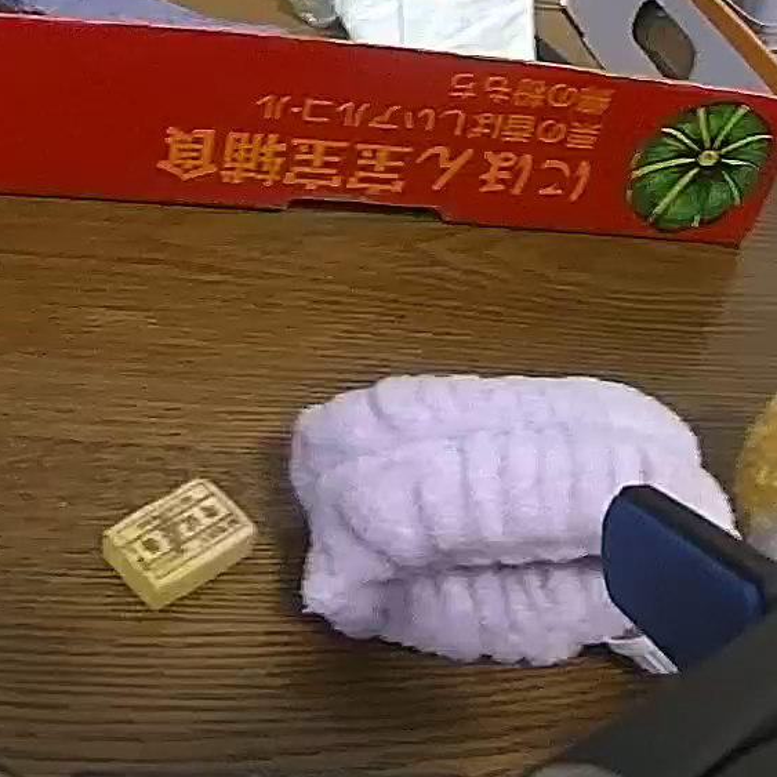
If air were blown at the small yellow block at pixel [184, 538] from the outside inward toward the photo's middle, which way would the small yellow block at pixel [184, 538] be pushed, right or left?
A: right
B: left

A

Would the small yellow block at pixel [184, 538] sit on the right once the photo is rotated through 180 degrees?
A: no
B: yes

B

